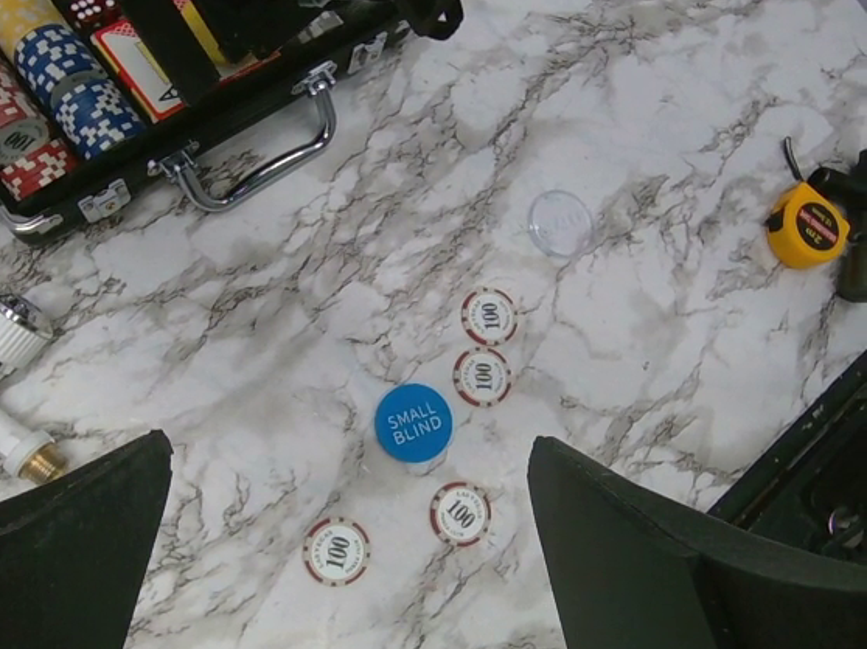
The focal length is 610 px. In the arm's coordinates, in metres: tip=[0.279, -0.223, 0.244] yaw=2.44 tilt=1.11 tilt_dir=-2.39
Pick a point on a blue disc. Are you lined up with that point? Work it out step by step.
Blue disc: pixel (412, 423)
Where the gripper would land if it went straight down: (276, 487)
Error right in the image ≈ 0.084 m
Error up in the image ≈ 0.041 m
Image right, in the arm's axes = (cos(yaw), sin(yaw)) = (cos(2.44), sin(2.44)) = (-0.764, 0.645)
Image up, in the arm's axes = (-sin(yaw), cos(yaw)) = (-0.645, -0.764)
Move = error right × image right + error up × image up = 0.084 × (-0.764, 0.645) + 0.041 × (-0.645, -0.764) = (-0.091, 0.023) m
Target = tip + move = (0.279, -0.223) + (-0.091, 0.023) = (0.188, -0.200) m
Distance to move = √((-0.091)² + 0.023²) = 0.094 m
Lined up (within 0.02 m)? 0.094 ≥ 0.02, so no
